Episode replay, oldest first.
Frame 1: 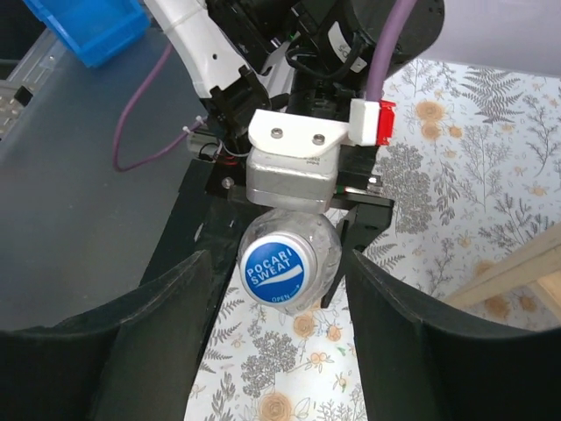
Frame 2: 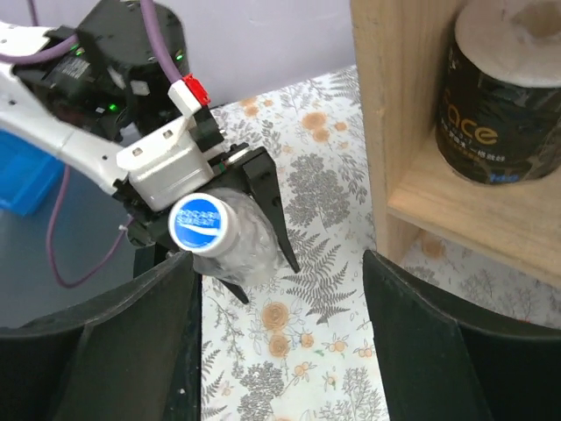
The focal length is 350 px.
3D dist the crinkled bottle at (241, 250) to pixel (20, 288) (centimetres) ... 68
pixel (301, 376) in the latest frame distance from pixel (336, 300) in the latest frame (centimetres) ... 11
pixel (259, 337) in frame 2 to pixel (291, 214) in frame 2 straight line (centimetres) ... 20
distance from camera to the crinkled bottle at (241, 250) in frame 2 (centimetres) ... 19
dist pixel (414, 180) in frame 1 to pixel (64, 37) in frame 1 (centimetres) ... 66
